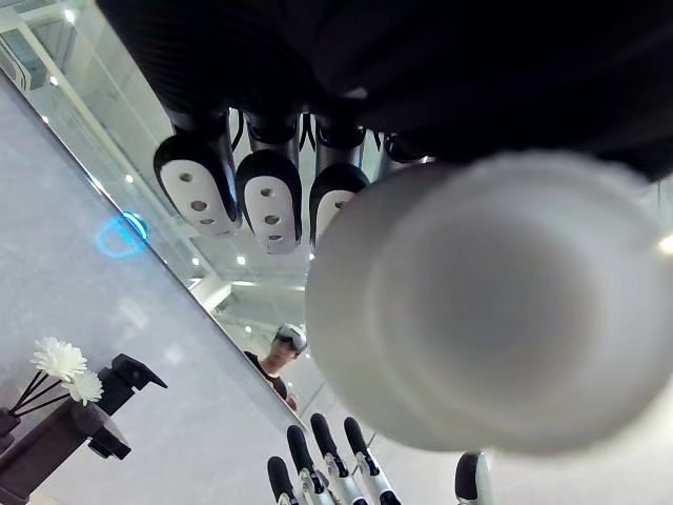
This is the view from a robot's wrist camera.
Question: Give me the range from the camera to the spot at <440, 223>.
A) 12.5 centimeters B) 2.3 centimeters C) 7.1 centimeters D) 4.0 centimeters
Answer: C

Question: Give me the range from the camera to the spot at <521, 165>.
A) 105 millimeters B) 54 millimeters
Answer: B

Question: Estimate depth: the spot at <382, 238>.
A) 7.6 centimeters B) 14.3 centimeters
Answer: A

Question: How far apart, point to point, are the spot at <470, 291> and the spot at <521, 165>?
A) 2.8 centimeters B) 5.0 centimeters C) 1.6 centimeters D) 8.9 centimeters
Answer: A

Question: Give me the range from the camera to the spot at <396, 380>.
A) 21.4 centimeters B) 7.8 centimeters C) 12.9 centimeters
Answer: B

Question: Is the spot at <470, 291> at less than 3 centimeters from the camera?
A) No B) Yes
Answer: A

